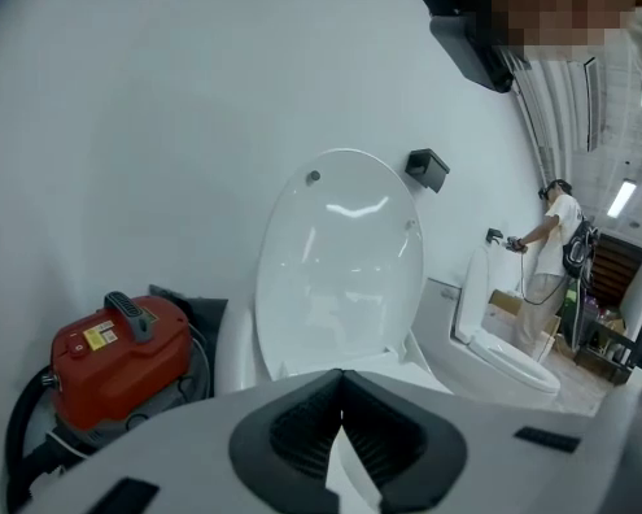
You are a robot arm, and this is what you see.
distance camera the point at (487, 146)
Use centimetres. Answer: Approx. 105.8 cm
Is the point at (416, 373) at a shallower depth than the point at (208, 295)? Answer: Yes
Work out how far the point at (191, 351) is from the camera's viewpoint. Use centimetres. Answer: Approx. 34.6 cm
checking depth order, the raised toilet lid at (340, 257) or the point at (274, 117) nearer the camera? Answer: The raised toilet lid at (340, 257)
